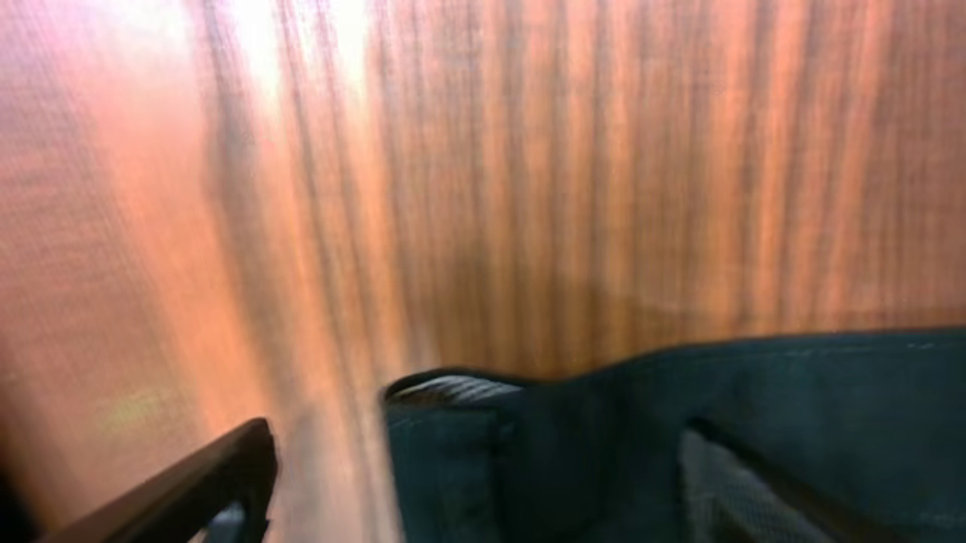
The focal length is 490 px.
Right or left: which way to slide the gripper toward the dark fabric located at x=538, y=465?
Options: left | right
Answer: right
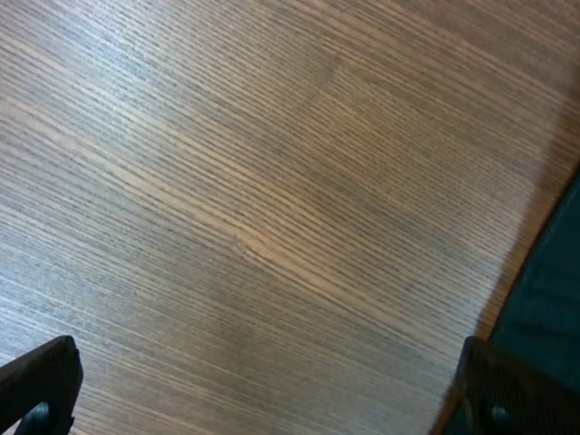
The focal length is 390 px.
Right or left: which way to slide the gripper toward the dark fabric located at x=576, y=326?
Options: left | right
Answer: right
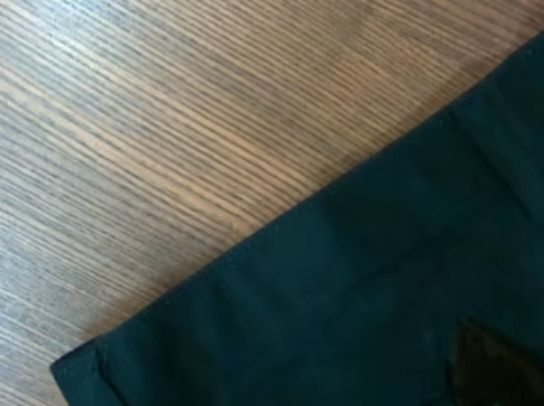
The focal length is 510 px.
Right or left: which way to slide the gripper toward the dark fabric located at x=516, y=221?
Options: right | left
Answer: right
